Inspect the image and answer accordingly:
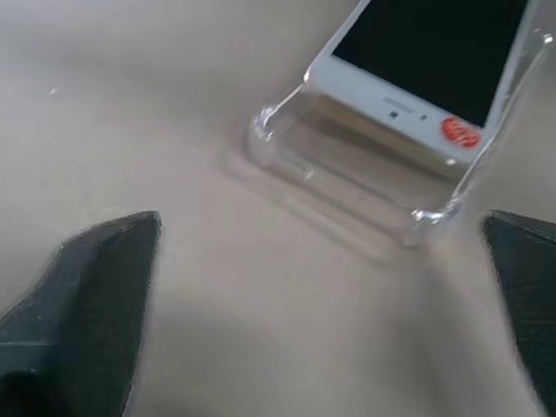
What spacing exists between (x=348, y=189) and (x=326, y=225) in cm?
1.4

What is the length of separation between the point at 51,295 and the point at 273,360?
0.158ft

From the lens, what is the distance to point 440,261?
11.8 cm

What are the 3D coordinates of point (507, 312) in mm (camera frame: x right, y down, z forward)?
(44, 20, 92)

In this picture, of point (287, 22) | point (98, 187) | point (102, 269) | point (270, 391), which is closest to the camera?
point (102, 269)

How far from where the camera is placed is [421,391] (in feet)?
0.315

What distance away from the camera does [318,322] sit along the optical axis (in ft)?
0.343

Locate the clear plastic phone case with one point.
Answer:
(378, 177)

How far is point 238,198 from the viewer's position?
0.413ft

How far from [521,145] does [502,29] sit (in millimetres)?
51

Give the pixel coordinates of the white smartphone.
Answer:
[427,35]

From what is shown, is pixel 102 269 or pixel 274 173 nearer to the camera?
pixel 102 269

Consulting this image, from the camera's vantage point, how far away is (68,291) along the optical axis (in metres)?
0.065

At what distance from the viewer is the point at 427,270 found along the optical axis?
116 millimetres

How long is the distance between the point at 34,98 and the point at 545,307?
13.6 centimetres

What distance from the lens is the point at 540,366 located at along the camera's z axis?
79 millimetres

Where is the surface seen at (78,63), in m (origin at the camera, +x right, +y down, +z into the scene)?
(-0.062, -0.045, 0.151)

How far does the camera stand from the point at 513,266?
0.089 m

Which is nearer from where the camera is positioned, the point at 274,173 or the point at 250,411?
the point at 250,411
